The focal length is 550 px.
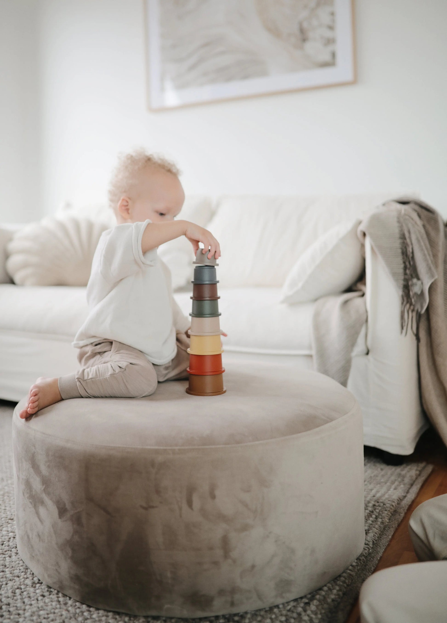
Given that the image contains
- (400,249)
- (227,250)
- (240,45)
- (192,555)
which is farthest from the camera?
(240,45)

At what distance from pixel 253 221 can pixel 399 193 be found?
2.11ft

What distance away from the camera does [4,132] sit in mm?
3674

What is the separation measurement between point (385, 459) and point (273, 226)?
1179 mm

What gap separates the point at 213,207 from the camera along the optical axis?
2.71 m

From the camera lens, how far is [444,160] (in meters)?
2.57

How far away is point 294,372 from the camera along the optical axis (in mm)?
1322

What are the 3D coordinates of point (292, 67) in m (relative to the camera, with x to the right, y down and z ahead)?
(0.36, -1.27, 2.85)

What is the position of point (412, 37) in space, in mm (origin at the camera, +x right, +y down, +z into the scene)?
(892, -1290, 2578)

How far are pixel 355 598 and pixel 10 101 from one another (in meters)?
3.72

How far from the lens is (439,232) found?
1.71 meters

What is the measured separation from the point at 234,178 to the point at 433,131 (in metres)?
1.07

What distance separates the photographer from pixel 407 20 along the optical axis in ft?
8.45

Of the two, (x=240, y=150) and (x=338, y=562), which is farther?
(x=240, y=150)

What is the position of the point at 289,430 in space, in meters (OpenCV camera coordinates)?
(0.11, 0.20, 0.94)

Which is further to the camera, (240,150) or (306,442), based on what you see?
(240,150)

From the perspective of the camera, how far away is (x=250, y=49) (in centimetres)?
294

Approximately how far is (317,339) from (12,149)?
2907 mm

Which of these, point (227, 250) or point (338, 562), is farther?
point (227, 250)

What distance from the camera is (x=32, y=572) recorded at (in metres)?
1.08

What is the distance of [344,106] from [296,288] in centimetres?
140

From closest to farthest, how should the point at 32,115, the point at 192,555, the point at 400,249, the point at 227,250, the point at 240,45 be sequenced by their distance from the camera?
the point at 192,555
the point at 400,249
the point at 227,250
the point at 240,45
the point at 32,115

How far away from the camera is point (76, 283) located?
251cm
